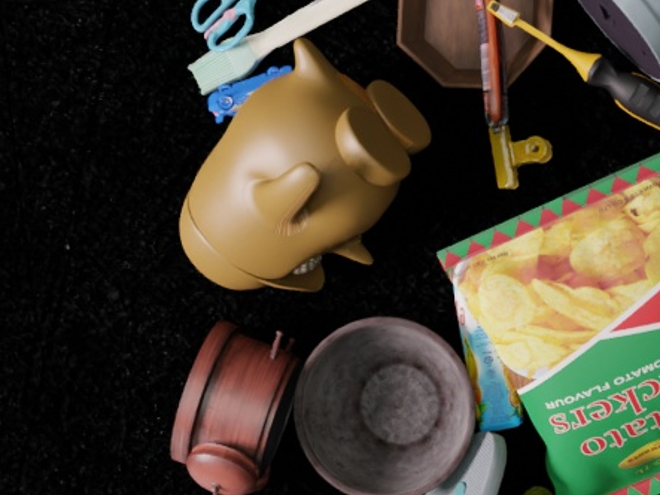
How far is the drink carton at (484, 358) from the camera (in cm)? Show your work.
Endpoints: (455, 285), (489, 431)
Real size ≈ 12.0 cm
Size in pixels = √((489 - 455)² + (431 - 285)²) = 150 px
Focal length ≈ 1370 px
Distance = focal length × real size / size in pixels = 1370 × 12.0 / 150 = 109.6 cm
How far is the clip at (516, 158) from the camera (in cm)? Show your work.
Endpoints: (507, 123), (507, 190)
Real size ≈ 5.3 cm
Size in pixels = 190 - 123 = 67 px
Distance = focal length × real size / size in pixels = 1370 × 5.3 / 67 = 108.4 cm
